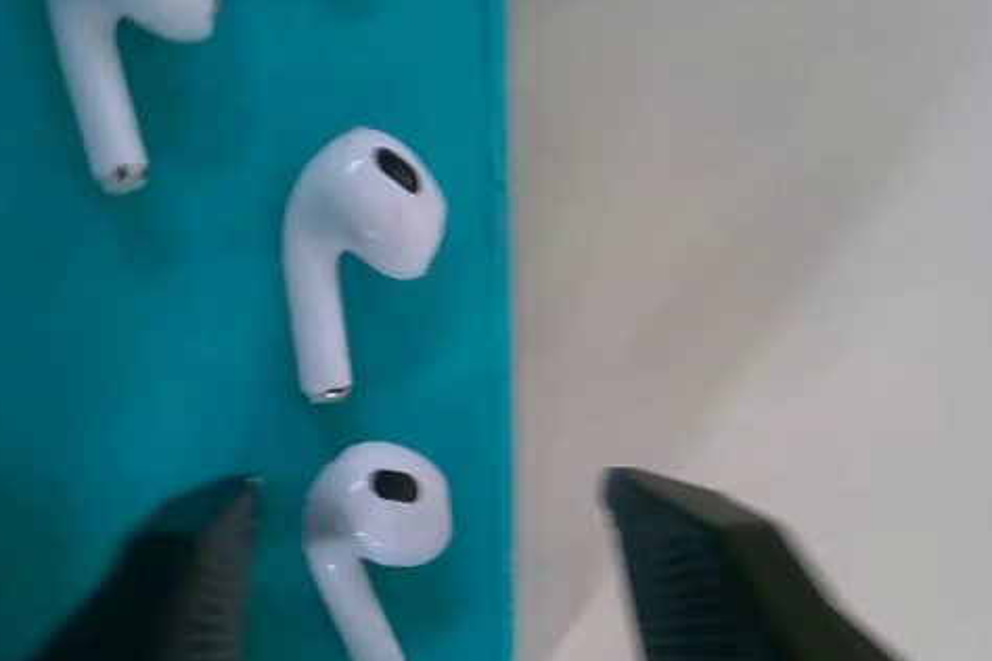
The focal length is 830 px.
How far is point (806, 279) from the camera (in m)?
0.133
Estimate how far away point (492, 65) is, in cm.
11.4
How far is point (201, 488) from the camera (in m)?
0.098
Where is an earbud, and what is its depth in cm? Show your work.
Pixel: (371, 526)
Endpoints: (338, 628), (405, 447)
Apparent size = √((405 − 338)² + (628 − 447)²) = 193 px
Real size ≈ 2.9 cm
Depth = focal length × real size ÷ apparent size = 830 × 2.9 ÷ 193 = 12.5 cm
